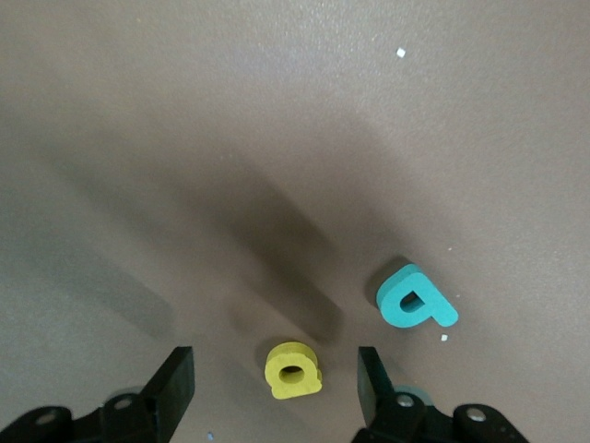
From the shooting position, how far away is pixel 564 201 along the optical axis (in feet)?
0.465

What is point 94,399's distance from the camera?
181 mm

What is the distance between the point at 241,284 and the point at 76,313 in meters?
0.080

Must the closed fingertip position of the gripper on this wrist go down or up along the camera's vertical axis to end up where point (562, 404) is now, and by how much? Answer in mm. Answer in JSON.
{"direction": "down", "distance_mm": 25}

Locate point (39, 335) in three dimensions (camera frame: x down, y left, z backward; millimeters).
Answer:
(53, 124, -170)

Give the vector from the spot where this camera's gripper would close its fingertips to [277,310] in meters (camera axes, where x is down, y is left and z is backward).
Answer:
(-0.024, -0.001, 0.003)

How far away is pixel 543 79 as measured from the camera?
12.8 centimetres

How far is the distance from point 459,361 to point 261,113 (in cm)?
14.3

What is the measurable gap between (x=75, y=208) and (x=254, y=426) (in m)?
0.137

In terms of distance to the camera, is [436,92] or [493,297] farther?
[493,297]

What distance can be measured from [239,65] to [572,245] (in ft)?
0.499

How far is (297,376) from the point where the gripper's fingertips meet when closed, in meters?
0.014

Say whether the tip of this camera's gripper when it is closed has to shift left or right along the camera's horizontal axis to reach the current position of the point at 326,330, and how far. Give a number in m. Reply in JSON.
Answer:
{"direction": "right", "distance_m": 0.024}

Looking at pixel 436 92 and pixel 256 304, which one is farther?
pixel 256 304

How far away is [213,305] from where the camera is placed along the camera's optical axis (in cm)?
16.2

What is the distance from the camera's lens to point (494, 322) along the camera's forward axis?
6.29 inches

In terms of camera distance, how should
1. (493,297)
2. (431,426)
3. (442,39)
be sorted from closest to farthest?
1. (431,426)
2. (442,39)
3. (493,297)

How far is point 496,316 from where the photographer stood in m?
0.159

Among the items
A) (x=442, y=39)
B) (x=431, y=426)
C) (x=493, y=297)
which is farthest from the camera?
(x=493, y=297)

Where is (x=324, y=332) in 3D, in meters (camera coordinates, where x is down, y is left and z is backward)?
(0.049, -0.012, -0.164)

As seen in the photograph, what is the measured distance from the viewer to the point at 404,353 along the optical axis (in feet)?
0.545

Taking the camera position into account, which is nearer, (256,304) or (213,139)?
(213,139)

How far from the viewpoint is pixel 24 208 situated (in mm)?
150

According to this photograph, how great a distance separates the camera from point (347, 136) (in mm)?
136

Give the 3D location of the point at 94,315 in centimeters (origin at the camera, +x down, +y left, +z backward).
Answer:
(4.2, 9.5, -16.5)

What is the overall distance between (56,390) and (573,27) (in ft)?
0.894

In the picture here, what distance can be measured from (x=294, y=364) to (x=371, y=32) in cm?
13.9
